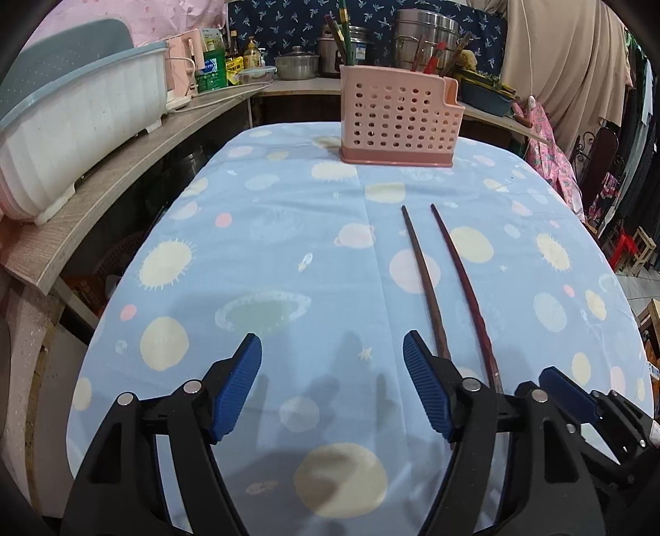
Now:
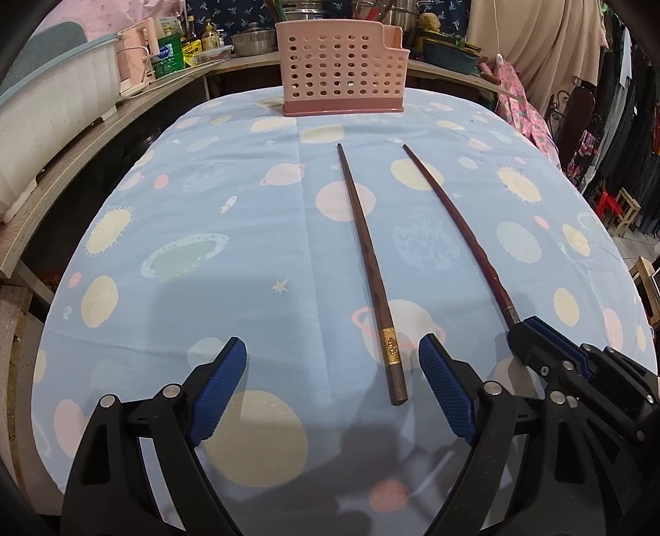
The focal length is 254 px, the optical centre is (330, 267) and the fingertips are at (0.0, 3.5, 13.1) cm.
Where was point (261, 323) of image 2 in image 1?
[347, 386]
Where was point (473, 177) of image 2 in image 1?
[516, 247]
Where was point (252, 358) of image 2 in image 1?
[339, 416]
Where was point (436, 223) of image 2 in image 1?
[488, 297]
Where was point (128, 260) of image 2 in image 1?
[196, 305]
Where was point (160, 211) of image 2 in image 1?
[227, 255]
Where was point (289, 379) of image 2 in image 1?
[370, 433]
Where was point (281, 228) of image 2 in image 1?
[361, 296]
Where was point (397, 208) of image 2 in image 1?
[458, 282]
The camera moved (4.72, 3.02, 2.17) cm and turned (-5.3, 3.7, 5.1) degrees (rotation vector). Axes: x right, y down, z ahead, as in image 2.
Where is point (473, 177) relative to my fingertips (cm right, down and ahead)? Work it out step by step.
Match in image 1: (516, 247)
Lens distortion: too large to triangulate
Estimated depth ≈ 22.2 cm
Right of the camera ≈ 14.9 cm
Down from the camera ≈ -9.3 cm
From the fingertips = (right, down, depth) - fingertips = (14.9, -9.3, 22.2) - (0.0, 3.5, 13.1) = (14.9, -12.8, 9.1) cm
Is that point where the fingertips would close? no
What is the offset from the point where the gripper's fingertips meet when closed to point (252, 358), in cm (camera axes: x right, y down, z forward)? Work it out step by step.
Match in image 1: (339, 416)
Lens distortion: too large to triangulate
Estimated depth ≈ 12.3 cm
Right of the camera ≈ -4.1 cm
Down from the camera ≈ 4.8 cm
From the fingertips = (right, down, depth) - fingertips = (-4.1, 4.8, 12.3) - (0.0, 3.5, 13.1) = (-4.1, 1.3, -0.8) cm
Is that point where the fingertips would close? maybe
